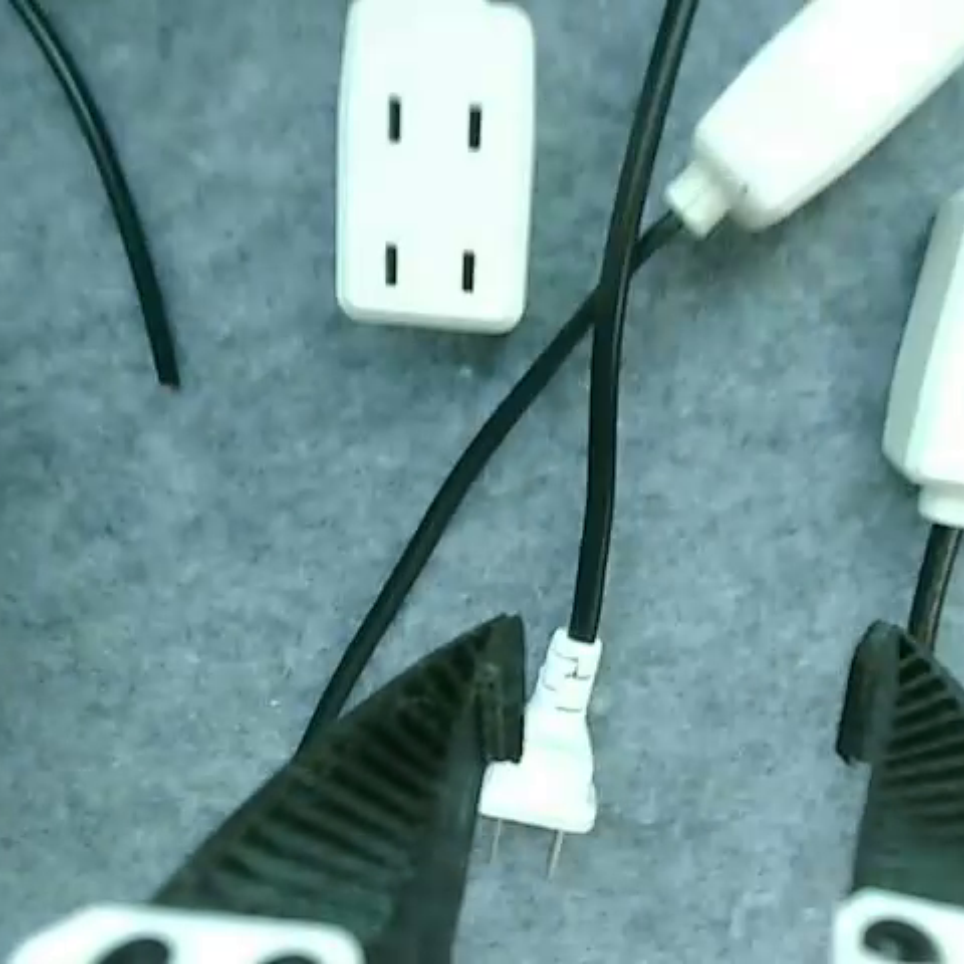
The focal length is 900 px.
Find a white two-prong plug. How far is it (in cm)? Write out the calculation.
Position in the image: (543, 754)
Opposite edges: (534, 824), (571, 639)
Size in the image = √((571 − 534)² + (824 − 639)²) = 189 px
Physical size ≈ 3.6 cm
Distance = focal length × physical size ÷ size in the image = 900 × 3.6 ÷ 189 = 17.1 cm
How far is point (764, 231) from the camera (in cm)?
15.8
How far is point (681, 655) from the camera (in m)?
0.176
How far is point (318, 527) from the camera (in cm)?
17.2
